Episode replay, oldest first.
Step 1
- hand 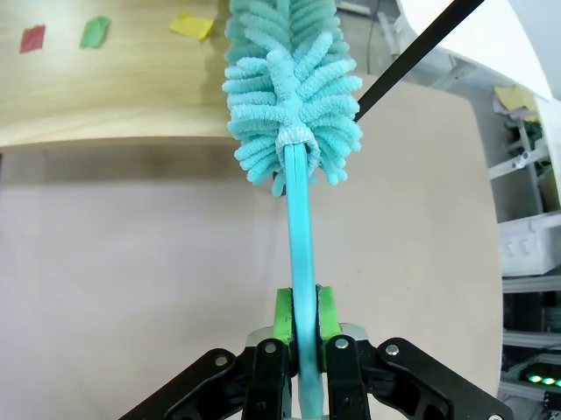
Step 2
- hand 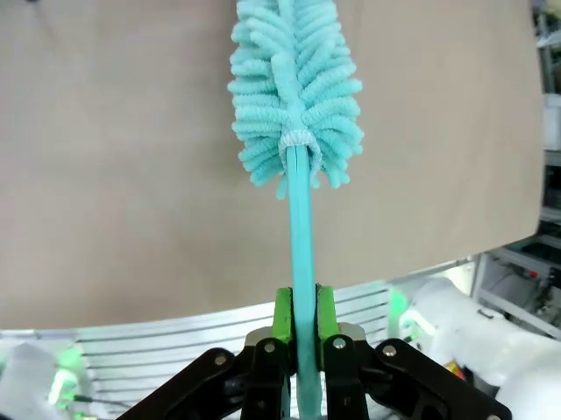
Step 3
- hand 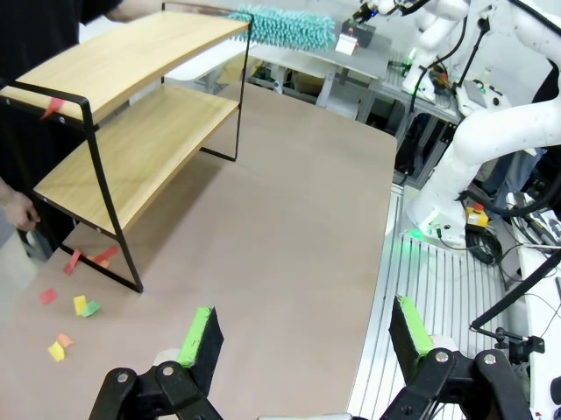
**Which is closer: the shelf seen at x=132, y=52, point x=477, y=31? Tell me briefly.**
It looks like the shelf seen at x=132, y=52 is nearer.

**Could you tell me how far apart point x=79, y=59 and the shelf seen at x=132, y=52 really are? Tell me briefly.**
approx 8.1 cm

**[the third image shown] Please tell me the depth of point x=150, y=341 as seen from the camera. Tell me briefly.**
Roughly 44.9 cm from the viewpoint.

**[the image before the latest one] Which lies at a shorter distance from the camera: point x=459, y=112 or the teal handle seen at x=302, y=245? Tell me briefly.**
I'd say the teal handle seen at x=302, y=245.

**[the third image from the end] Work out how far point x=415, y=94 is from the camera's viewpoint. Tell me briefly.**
Its depth is about 49.2 cm.

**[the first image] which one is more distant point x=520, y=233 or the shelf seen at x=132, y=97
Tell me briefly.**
Point x=520, y=233 lies farther out.

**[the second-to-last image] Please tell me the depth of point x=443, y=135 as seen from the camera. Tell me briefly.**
That's 38.6 cm.

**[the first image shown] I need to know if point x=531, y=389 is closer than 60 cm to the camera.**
No

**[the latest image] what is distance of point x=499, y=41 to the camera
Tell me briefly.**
It's roughly 235.4 cm from the lens.

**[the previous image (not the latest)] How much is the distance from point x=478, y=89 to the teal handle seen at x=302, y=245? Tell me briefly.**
Straight line: 43.5 cm.

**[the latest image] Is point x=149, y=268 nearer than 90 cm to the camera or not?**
Yes

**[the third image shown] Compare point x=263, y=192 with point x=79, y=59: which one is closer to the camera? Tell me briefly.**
The closer one is point x=79, y=59.

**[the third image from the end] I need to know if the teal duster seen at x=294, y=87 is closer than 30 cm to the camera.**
Yes

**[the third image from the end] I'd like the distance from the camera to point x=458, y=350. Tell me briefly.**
Close to 42.6 cm.

